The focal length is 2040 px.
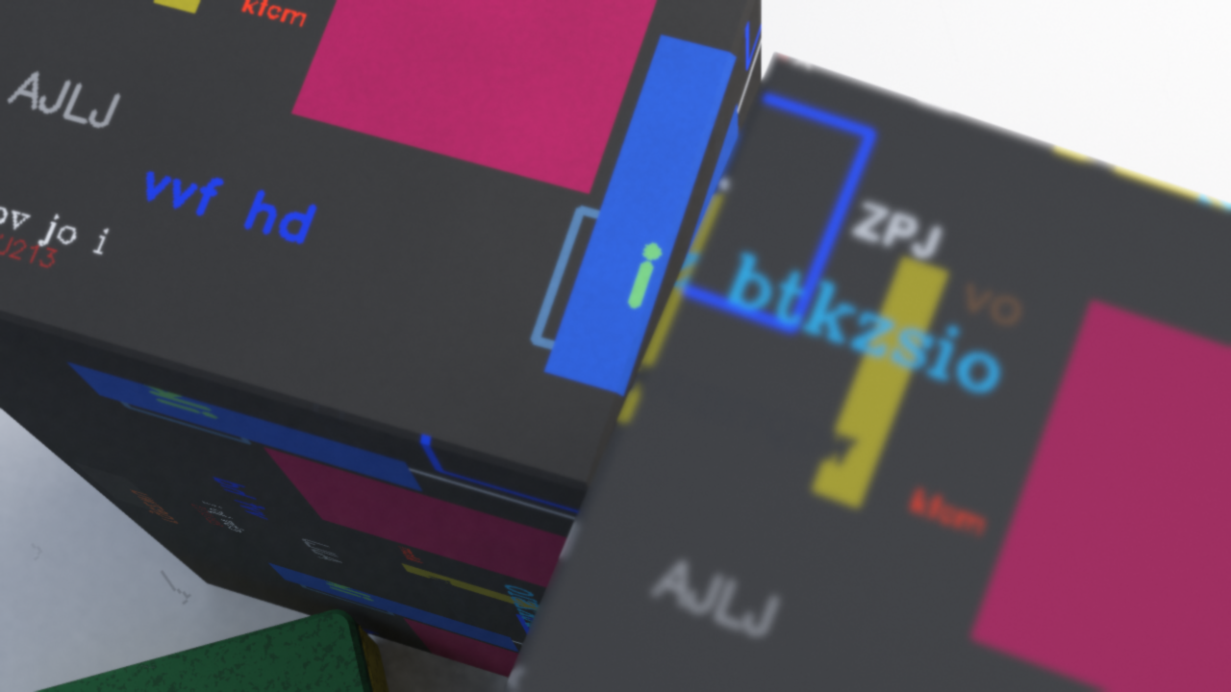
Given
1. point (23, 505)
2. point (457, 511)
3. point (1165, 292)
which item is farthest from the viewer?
point (23, 505)

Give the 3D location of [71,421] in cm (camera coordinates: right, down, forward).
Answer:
(-7.5, 1.0, 28.3)

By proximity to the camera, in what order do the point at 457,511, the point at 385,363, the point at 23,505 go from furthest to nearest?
1. the point at 23,505
2. the point at 457,511
3. the point at 385,363

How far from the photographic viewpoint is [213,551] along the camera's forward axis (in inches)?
14.04

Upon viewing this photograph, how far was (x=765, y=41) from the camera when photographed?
431 millimetres

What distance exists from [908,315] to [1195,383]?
0.78 inches

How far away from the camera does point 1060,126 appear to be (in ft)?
1.38

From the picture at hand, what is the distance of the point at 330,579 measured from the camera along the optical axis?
1.128 ft

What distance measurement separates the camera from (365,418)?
0.23 m

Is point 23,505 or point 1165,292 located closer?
point 1165,292

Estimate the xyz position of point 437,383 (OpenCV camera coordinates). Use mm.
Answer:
(-20, 4, 230)

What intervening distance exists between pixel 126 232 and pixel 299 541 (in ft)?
0.30

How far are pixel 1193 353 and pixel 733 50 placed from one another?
0.11 metres

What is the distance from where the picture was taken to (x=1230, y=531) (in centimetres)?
13.6

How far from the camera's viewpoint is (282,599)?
387 mm

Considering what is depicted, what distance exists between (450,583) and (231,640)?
74 mm

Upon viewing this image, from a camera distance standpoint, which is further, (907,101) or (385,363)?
(385,363)

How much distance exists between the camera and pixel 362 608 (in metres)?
0.36

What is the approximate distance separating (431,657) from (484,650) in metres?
0.03

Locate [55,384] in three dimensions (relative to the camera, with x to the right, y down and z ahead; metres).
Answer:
(-0.072, 0.005, 0.263)

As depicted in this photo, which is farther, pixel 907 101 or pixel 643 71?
pixel 643 71

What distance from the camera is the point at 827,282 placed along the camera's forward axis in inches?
5.64

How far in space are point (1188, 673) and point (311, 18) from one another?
5.83 inches
